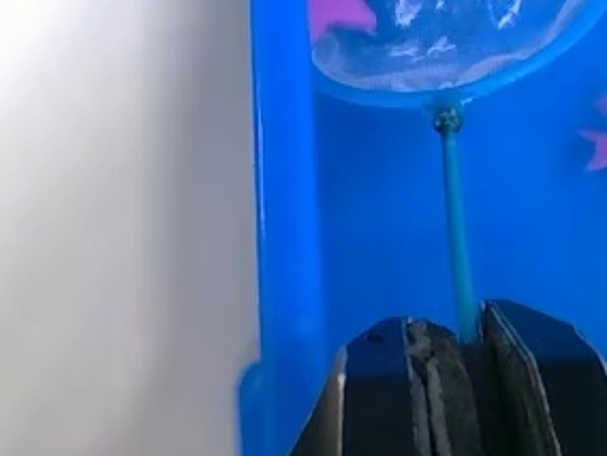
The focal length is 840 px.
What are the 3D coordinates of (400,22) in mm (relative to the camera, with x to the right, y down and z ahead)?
(22, -45, 186)

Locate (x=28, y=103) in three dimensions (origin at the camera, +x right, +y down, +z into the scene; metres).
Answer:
(-0.073, -0.033, 0.237)

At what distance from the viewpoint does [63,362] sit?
8.35 inches

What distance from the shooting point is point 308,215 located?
0.164 metres

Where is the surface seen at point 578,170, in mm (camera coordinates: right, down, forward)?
(74, -16, 219)

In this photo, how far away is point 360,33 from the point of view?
185 mm

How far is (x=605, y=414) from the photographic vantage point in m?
0.064

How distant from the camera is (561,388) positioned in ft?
0.217

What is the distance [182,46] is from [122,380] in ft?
0.311

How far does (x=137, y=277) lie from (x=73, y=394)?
0.108ft

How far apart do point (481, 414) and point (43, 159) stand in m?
0.183

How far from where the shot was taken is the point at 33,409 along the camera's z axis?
8.18 inches

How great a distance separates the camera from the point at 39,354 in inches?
8.38

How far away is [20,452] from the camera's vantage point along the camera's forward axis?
20.4 centimetres

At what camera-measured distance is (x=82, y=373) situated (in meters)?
0.211

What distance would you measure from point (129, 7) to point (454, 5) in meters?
0.102

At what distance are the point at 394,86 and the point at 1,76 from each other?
118 mm

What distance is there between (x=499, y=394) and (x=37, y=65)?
199 millimetres
